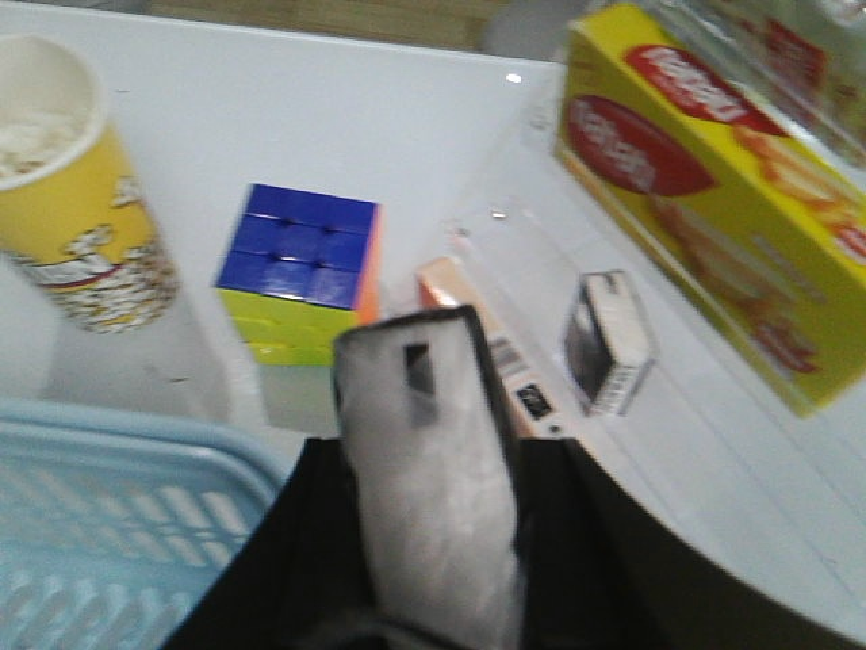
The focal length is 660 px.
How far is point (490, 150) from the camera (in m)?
0.612
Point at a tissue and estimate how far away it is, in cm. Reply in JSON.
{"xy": [422, 393], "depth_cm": 10.1}
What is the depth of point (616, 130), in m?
0.342
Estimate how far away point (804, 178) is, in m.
0.281
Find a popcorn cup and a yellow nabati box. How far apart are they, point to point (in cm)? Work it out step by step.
Popcorn cup: pixel (68, 190), depth ≈ 35.8 cm
Yellow nabati box: pixel (717, 178), depth ≈ 29.6 cm
Difference in the image plane ≈ 31.9 cm
Depth difference = 35.8 - 29.6 = 6.2 cm
Distance = √(difference in the image plane² + depth difference²) = √(31.9² + 6.2²) = 32.5 cm
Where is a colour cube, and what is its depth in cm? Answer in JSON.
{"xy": [305, 271], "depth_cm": 41.6}
